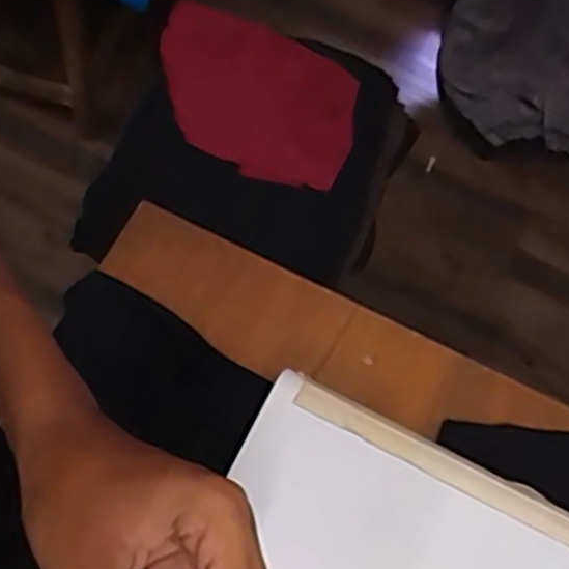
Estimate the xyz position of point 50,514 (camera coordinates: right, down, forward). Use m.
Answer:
(-0.090, 0.088, 0.298)

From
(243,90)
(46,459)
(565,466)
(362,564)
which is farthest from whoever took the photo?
(243,90)

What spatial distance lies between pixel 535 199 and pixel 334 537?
1528 millimetres

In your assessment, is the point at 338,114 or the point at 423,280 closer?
the point at 338,114

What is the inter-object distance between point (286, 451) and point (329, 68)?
72.5cm

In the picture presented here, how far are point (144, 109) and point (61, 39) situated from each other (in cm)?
21.2

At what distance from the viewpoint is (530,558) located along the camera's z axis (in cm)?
56.7

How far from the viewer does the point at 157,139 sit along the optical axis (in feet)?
5.383

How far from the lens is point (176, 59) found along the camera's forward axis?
3.702 feet

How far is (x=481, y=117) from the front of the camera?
1.999 meters

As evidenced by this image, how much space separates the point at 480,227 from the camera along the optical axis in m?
1.876

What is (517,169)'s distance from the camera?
6.431 feet

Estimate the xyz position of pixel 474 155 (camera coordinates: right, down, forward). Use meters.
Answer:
(0.446, -0.308, 1.962)

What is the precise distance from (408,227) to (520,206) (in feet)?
0.914

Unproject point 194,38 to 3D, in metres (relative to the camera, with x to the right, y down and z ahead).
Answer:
(-0.129, -0.351, 1.124)

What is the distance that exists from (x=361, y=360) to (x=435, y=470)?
219 mm

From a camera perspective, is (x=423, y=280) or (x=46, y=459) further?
(x=423, y=280)

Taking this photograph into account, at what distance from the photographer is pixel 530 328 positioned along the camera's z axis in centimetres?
182.4

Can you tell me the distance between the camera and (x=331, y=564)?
549 millimetres

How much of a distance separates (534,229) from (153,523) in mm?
1728

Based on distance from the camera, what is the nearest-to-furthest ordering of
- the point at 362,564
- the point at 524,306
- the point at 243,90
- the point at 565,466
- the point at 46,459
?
the point at 46,459
the point at 362,564
the point at 565,466
the point at 243,90
the point at 524,306

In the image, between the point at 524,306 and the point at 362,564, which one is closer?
the point at 362,564

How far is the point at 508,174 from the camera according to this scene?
1.950 meters
